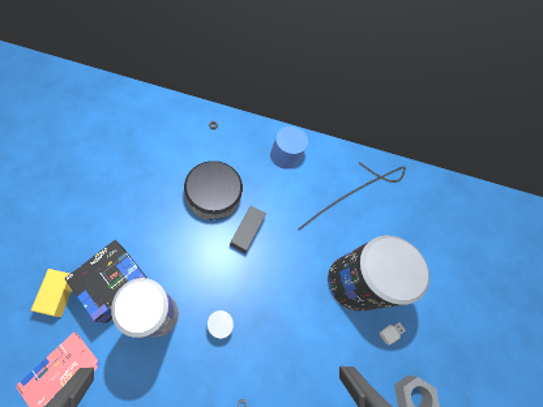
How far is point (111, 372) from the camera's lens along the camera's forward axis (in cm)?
36.7

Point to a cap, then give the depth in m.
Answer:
(219, 324), 0.393 m

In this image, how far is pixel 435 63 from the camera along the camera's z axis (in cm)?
60.0

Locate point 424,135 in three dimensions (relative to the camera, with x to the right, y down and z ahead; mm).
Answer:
(320, -149, 761)

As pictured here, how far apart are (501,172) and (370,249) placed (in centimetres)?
60.9

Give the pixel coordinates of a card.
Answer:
(55, 372)

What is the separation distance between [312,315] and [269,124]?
0.307 meters

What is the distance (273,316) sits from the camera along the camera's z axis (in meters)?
0.433

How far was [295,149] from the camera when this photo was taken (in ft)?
1.588

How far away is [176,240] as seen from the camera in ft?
1.455

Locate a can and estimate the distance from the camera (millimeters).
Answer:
(144, 309), 281 millimeters

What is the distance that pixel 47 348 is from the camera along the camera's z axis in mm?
359

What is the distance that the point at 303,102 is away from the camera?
0.744 meters

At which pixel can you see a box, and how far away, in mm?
(103, 279), 353 mm

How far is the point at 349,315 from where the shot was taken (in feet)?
1.493

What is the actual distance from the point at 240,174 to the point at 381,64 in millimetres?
340

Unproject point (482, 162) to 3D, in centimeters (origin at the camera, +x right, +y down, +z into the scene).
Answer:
(45.2, -9.2, 80.2)

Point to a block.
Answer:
(247, 230)
